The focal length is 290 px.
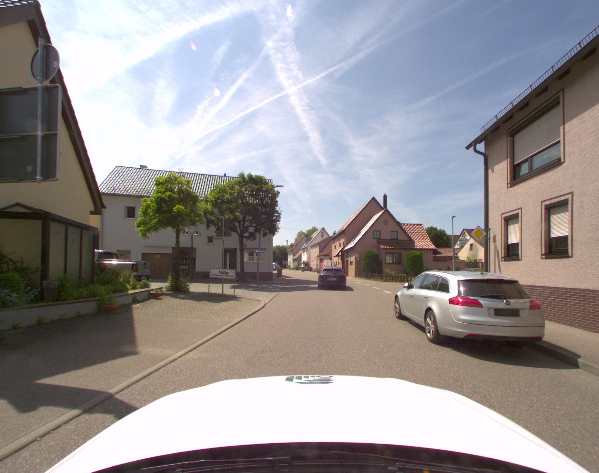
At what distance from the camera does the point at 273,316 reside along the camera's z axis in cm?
909

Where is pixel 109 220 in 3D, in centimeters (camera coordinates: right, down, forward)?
(-1460, -115, 2318)

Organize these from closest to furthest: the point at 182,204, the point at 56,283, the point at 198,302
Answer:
the point at 56,283
the point at 198,302
the point at 182,204

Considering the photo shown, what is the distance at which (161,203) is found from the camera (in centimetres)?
1364

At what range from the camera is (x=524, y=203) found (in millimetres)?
8825

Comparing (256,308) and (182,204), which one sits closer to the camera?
(256,308)

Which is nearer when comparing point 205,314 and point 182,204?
point 205,314

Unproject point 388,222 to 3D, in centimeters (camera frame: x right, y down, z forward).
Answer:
(1065, -152, 3509)

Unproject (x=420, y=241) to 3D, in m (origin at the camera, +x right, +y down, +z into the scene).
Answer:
(14.35, 0.63, 34.51)

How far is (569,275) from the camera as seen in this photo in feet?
23.0

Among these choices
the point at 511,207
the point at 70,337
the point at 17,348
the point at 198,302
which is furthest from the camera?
the point at 198,302

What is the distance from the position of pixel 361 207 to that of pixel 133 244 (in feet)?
104

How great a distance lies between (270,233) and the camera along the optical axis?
22119 mm

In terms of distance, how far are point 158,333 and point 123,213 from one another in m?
20.7

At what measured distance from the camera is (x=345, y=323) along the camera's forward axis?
25.0 ft

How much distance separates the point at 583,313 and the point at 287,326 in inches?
275

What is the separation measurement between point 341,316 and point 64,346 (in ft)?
21.2

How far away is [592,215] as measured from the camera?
21.5 feet

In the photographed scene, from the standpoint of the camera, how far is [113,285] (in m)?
10.1

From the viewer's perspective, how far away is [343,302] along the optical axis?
11803mm

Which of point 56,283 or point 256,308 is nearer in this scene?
point 56,283

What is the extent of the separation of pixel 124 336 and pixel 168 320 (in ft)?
5.62

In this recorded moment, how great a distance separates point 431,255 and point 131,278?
30909 mm
